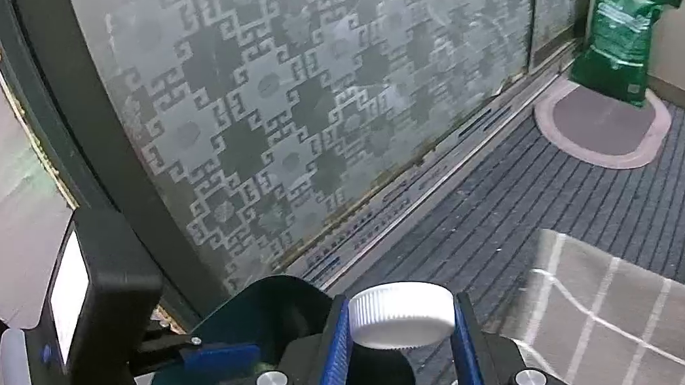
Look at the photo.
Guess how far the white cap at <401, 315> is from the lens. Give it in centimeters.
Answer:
10.1
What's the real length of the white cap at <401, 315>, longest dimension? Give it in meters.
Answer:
0.029
